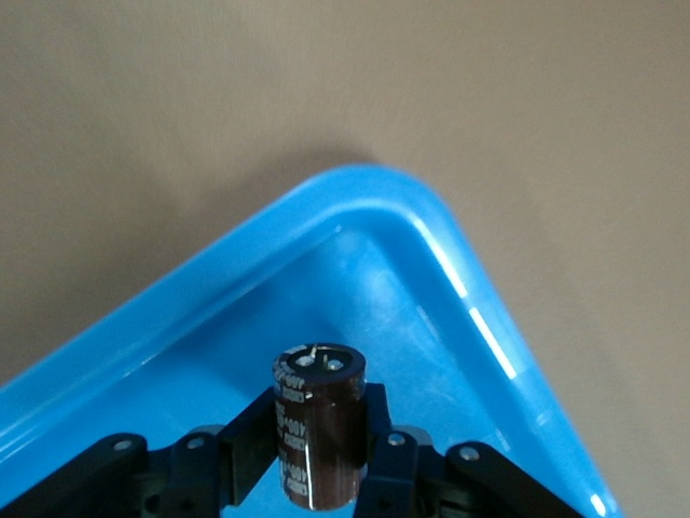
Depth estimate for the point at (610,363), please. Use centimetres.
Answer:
20.3cm
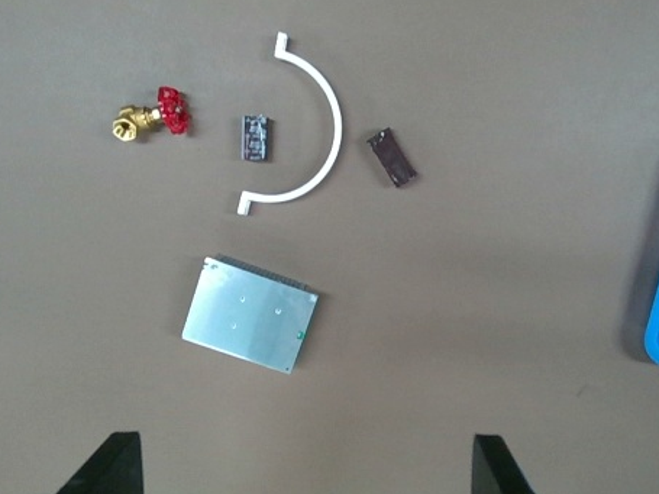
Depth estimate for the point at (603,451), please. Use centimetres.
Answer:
69.1cm
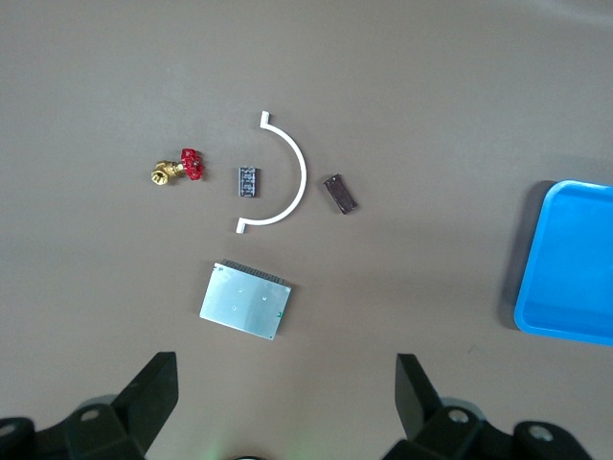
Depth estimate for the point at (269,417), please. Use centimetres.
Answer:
69.0cm
